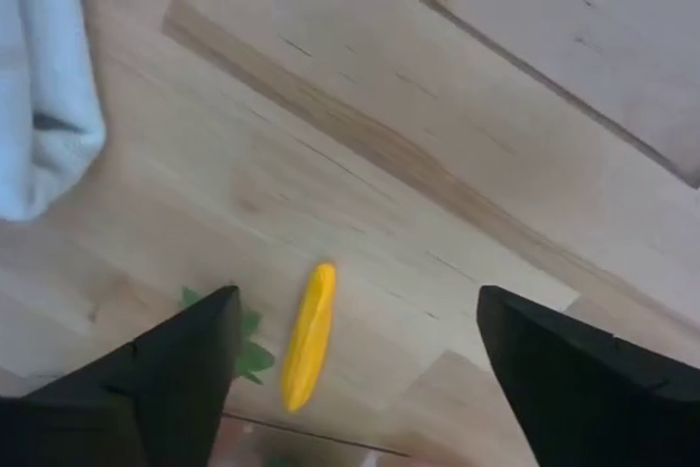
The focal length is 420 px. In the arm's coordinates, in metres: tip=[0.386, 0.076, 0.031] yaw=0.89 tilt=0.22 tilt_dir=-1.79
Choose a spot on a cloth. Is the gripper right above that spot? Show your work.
Cloth: at (12, 129)
Spot straight below the gripper: (385, 241)
Gap right in the picture ≈ -0.094 m
Gap up in the picture ≈ 0.041 m
Picture right, in the arm's axes = (cos(yaw), sin(yaw)) = (cos(0.89), sin(0.89)) = (0.629, 0.777)
Picture up, in the arm's axes = (-sin(yaw), cos(yaw)) = (-0.777, 0.629)
Move = gap right × picture right + gap up × picture up = -0.094 × (0.629, 0.777) + 0.041 × (-0.777, 0.629) = (-0.091, -0.047) m
Target = tip + move = (0.386, 0.076) + (-0.091, -0.047) = (0.295, 0.029) m
Length of the move = √((-0.091)² + (-0.047)²) = 0.102 m
Lined up (within 0.02 m)? 0.102 ≥ 0.02, so no
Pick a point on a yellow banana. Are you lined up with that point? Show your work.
Yellow banana: at (311, 331)
Spot straight below the gripper: (385, 241)
Gap right in the picture ≈ -0.024 m
Gap up in the picture ≈ -0.035 m
Picture right, in the arm's axes = (cos(yaw), sin(yaw)) = (cos(0.89), sin(0.89)) = (0.629, 0.777)
Picture up, in the arm's axes = (-sin(yaw), cos(yaw)) = (-0.777, 0.629)
Move = gap right × picture right + gap up × picture up = -0.024 × (0.629, 0.777) + (-0.035) × (-0.777, 0.629) = (0.012, -0.041) m
Target = tip + move = (0.386, 0.076) + (0.012, -0.041) = (0.398, 0.035) m
Length of the move = √(0.012² + (-0.041)²) = 0.043 m
Lined up (within 0.02 m)? 0.043 ≥ 0.02, so no
